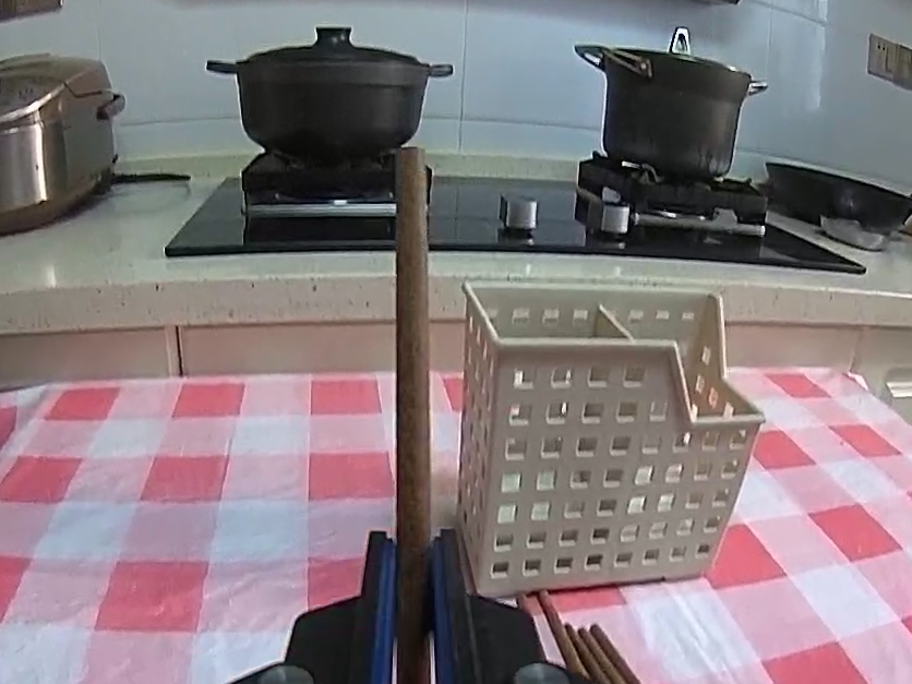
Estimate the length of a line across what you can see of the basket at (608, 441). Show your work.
True size ≈ 15.8 cm
Edge pixels: (607, 583), (615, 291)
Size in the image = √((615 - 607)² + (583 - 291)²) = 292 px
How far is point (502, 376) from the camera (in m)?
0.282
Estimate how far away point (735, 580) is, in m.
0.350
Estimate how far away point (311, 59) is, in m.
0.667
